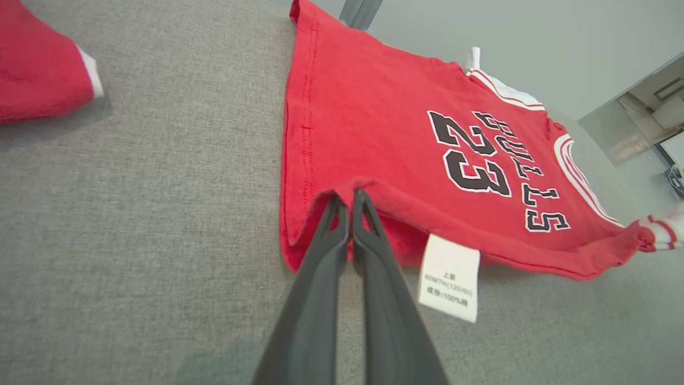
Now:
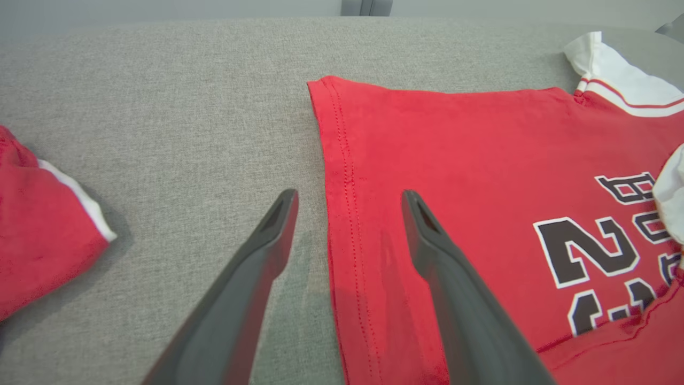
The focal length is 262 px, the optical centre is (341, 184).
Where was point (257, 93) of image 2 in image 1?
[259, 43]
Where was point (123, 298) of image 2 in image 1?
[87, 157]
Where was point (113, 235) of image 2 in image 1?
[101, 91]
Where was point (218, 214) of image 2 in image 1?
[205, 116]
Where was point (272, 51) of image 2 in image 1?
[276, 20]
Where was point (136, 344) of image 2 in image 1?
[89, 200]
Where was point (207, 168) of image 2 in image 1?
[201, 79]
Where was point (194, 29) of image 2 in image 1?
out of view
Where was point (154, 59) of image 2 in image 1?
out of view
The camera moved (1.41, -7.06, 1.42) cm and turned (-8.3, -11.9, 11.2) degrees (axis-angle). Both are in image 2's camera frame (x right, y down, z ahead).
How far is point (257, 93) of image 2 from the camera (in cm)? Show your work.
In image 1: (259, 43)
Lens distortion: small
With the camera's turn undone = (259, 43) rotated by (8.3, 11.9, -11.2) degrees = (281, 14)
Shift in y = 14 - 93 = -79 px
Pixels from centre = 14 - 184 = -170 px
Depth = (focal length × move down - pixels from centre × move ahead) / shift = (262 × (-7.06) - (-170) × 1.42) / (-79) = (-1849.72 - (-241.4)) / (-79) = -1608.32 / (-79) = 20.4 cm
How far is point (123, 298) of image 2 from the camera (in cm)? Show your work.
In image 1: (87, 157)
Lens distortion: too large to triangulate
Estimated depth ≈ 13.2 cm
